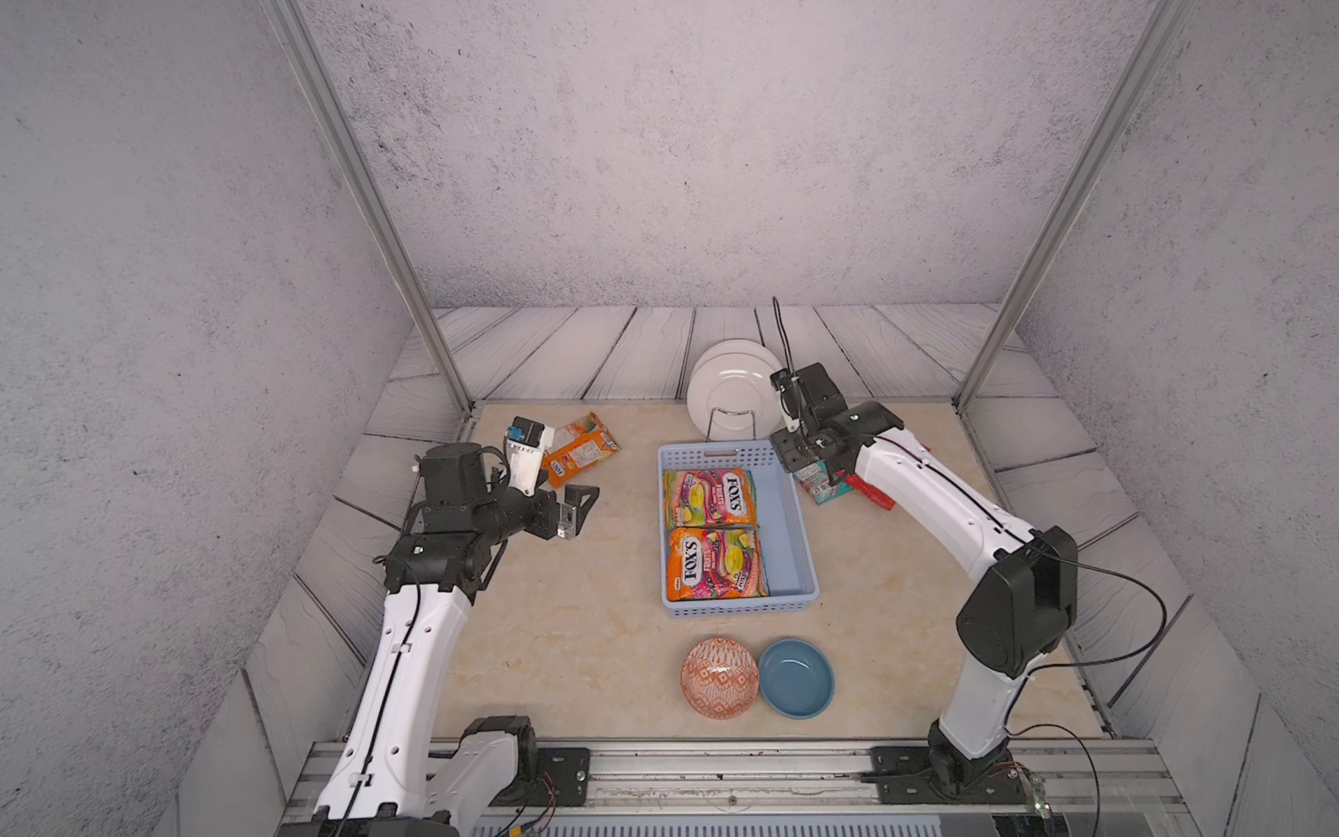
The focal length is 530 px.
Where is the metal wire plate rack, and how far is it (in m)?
(716, 410), 1.043 m
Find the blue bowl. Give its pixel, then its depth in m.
(796, 677), 0.827 m
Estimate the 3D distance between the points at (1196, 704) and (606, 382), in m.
1.129
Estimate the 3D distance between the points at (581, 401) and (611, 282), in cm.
33.8
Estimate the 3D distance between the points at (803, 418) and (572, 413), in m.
0.680
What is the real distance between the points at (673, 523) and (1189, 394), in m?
0.783
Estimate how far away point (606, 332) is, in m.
1.123
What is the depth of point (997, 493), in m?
1.126
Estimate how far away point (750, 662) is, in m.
0.808
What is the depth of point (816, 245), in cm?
97.8
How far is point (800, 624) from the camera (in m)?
0.894
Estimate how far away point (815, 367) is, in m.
0.673
